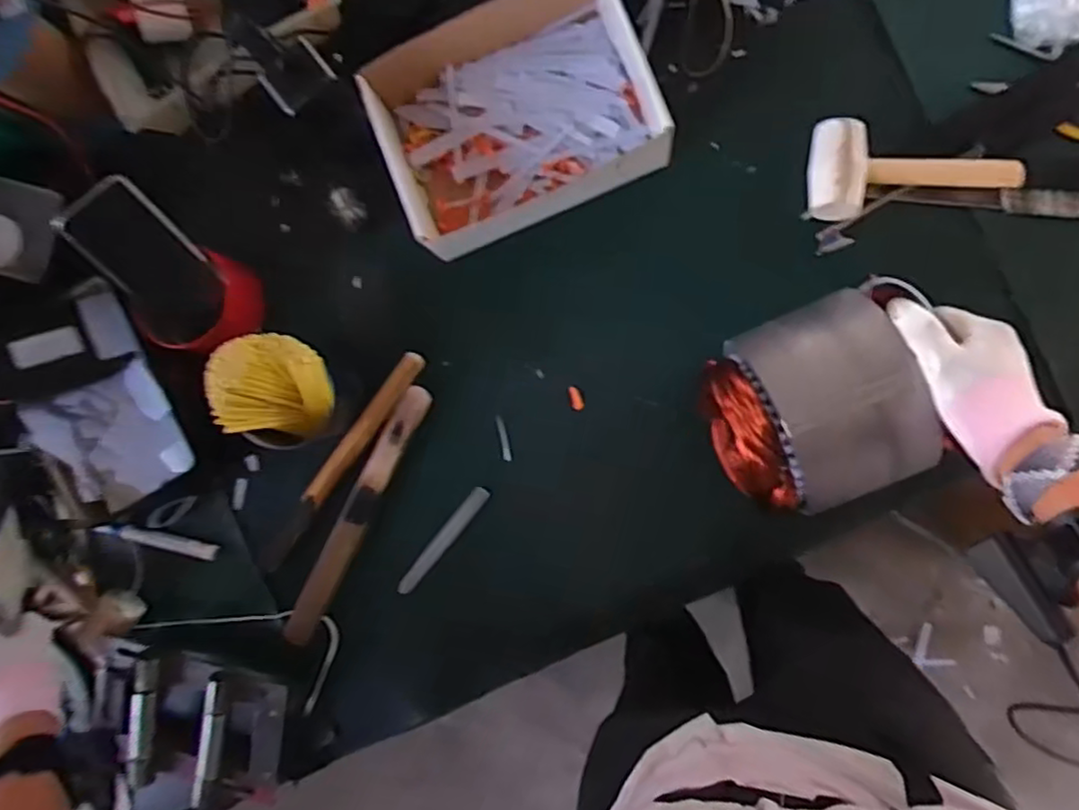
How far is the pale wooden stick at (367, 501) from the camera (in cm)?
67.7
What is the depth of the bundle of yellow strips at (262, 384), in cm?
63.9
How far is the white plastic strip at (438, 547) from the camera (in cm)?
68.0
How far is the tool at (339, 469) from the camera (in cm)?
67.7
